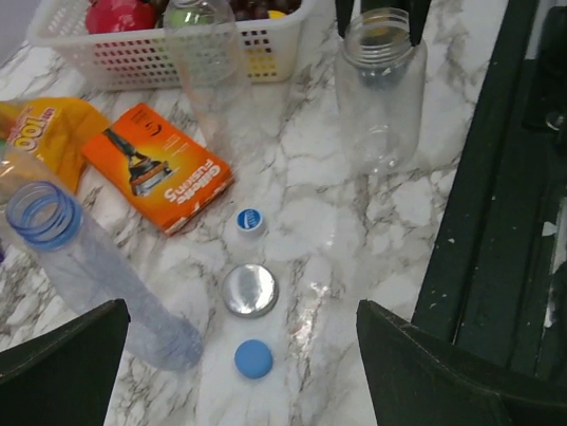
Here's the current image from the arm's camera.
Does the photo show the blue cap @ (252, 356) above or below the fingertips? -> below
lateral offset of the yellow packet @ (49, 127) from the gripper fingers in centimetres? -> 23.1 to the left
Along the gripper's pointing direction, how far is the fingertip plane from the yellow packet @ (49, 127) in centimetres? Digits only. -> 33.3
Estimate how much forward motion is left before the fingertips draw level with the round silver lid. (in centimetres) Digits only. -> 15.2
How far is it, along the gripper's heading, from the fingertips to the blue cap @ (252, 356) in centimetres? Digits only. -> 8.4
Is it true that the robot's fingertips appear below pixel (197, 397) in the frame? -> no
